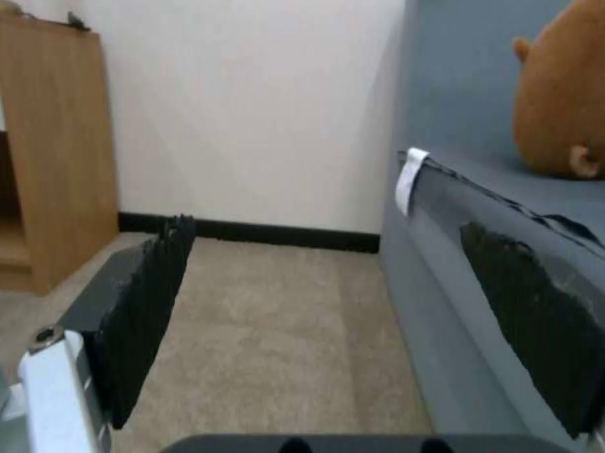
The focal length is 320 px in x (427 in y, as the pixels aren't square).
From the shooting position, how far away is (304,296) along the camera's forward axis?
79.9 centimetres

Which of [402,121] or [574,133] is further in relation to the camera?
[402,121]

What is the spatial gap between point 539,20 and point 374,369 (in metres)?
0.686

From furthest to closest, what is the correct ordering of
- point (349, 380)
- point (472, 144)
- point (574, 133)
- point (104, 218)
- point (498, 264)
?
point (104, 218) > point (472, 144) > point (349, 380) > point (574, 133) > point (498, 264)

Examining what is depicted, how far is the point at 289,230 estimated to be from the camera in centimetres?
101.3

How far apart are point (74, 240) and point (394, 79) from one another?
92.0cm

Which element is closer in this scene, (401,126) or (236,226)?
(401,126)

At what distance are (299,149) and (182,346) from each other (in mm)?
535

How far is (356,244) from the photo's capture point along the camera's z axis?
3.347ft

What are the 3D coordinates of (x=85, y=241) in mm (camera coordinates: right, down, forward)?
(-583, 30, 845)

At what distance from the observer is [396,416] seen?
532 mm

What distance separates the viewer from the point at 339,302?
2.592 feet

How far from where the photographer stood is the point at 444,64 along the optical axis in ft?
2.440

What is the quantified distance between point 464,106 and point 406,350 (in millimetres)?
451

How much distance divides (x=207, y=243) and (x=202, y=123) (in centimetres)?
27.4

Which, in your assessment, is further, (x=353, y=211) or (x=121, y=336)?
(x=353, y=211)

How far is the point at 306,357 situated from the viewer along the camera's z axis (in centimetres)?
62.7

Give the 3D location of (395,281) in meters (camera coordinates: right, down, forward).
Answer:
(0.217, 0.097, 0.743)

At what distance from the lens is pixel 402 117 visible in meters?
0.807

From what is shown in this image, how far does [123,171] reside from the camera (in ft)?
3.220

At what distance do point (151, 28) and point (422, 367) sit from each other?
0.935 meters

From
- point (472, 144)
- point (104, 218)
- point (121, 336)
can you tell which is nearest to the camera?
point (121, 336)

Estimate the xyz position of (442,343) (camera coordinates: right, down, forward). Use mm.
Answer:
(197, 123, 447)
